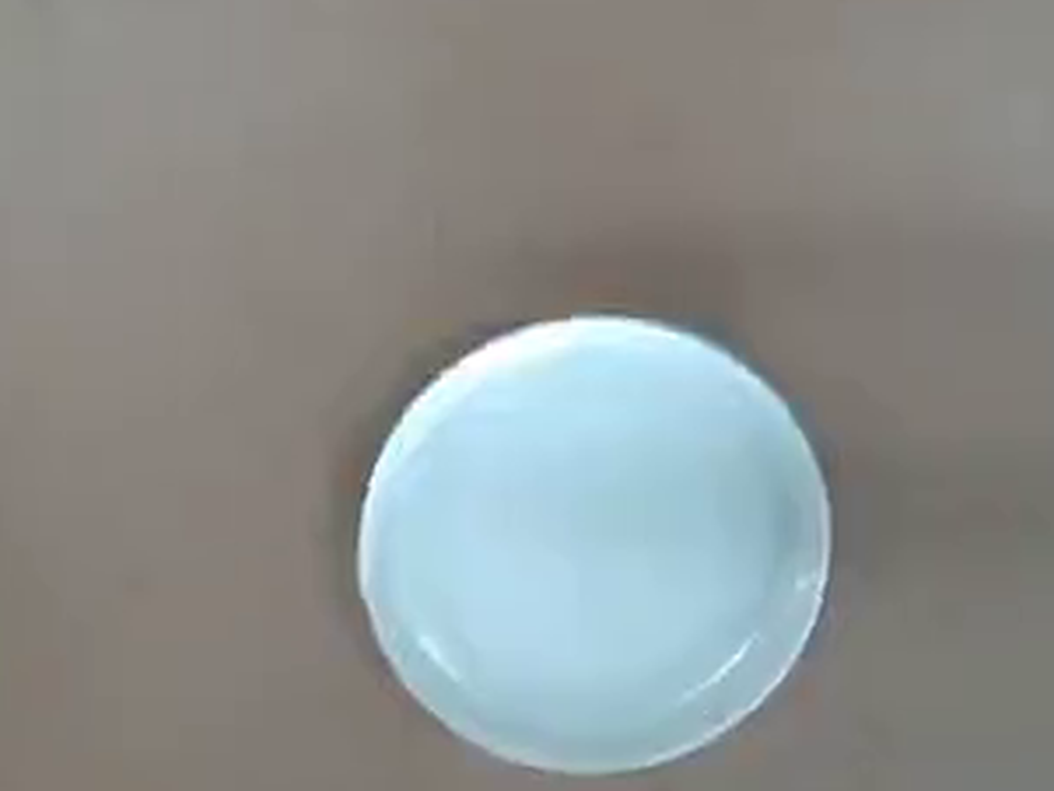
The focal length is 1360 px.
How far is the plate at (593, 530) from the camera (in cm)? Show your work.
Real size ≈ 18.6 cm
Opposite edges: (358, 546), (831, 546)
Apparent size = 831 − 358 = 473 px
Depth = focal length × real size ÷ apparent size = 1360 × 18.6 ÷ 473 = 53.5 cm
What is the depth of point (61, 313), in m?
0.533
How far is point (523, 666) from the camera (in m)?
0.554
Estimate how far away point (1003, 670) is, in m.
0.563
